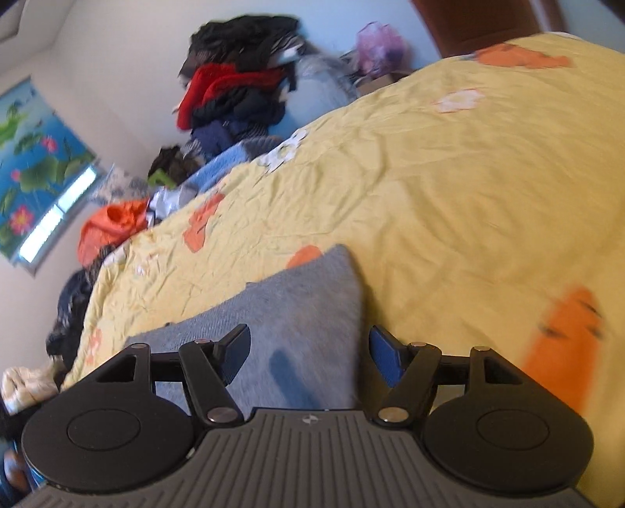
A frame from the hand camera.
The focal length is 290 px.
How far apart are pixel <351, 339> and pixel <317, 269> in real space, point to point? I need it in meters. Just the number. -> 0.076
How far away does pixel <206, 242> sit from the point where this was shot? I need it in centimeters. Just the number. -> 42.2
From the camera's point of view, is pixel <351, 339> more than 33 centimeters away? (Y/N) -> N
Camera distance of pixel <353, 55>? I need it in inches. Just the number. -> 56.7
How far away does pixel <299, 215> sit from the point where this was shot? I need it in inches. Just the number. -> 12.4
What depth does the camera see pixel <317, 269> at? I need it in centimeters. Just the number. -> 22.4
